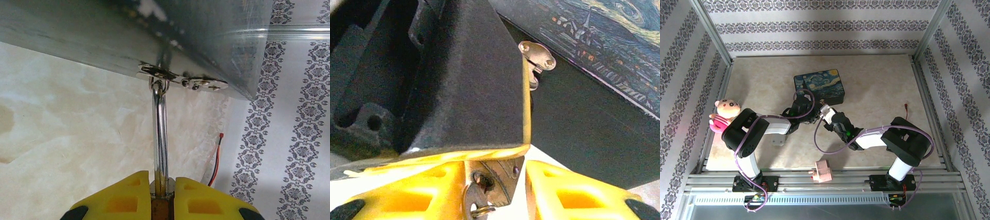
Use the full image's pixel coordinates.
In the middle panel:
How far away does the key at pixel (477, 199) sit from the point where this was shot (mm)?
91 mm
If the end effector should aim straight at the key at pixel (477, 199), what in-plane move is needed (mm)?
7 mm left; 7 mm down
